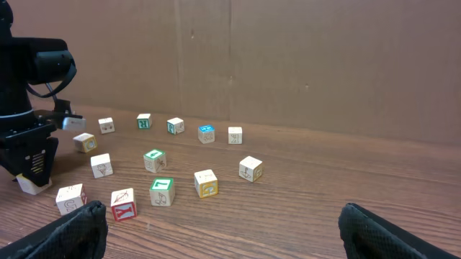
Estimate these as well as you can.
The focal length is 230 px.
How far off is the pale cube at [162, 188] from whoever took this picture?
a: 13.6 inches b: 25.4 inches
a: 13.6 inches

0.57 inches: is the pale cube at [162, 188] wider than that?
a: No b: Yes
b: Yes

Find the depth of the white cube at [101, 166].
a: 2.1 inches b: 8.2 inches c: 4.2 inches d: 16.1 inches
d: 16.1 inches

